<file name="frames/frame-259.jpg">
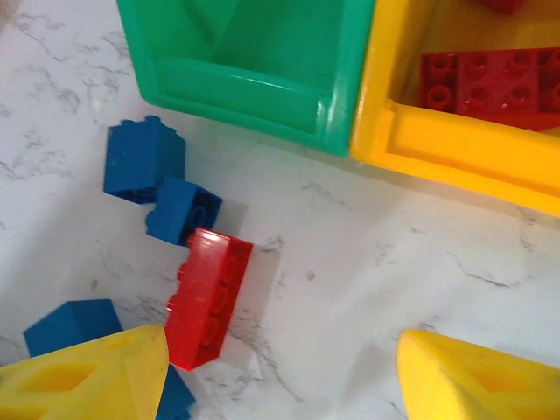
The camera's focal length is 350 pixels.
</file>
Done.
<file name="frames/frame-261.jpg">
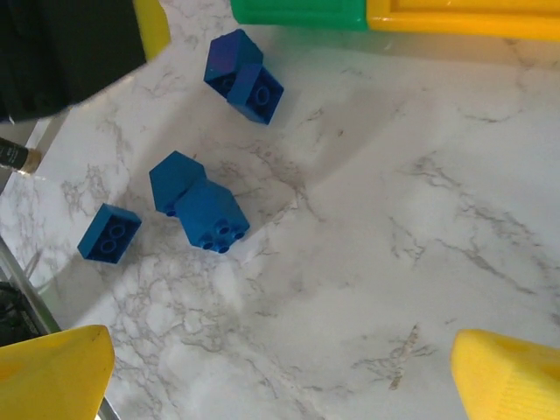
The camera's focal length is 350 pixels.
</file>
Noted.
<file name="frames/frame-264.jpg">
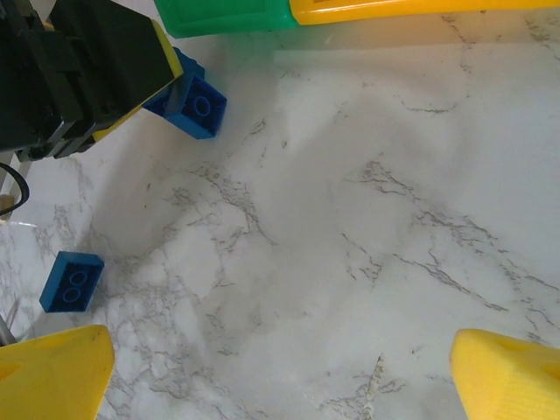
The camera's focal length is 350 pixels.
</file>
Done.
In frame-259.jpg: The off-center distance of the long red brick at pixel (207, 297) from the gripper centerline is 3.4cm left.
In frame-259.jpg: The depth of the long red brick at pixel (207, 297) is 15.7cm.
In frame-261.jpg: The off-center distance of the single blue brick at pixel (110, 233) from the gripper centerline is 15.0cm left.
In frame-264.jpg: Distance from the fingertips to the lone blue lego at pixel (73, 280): 26.0cm.
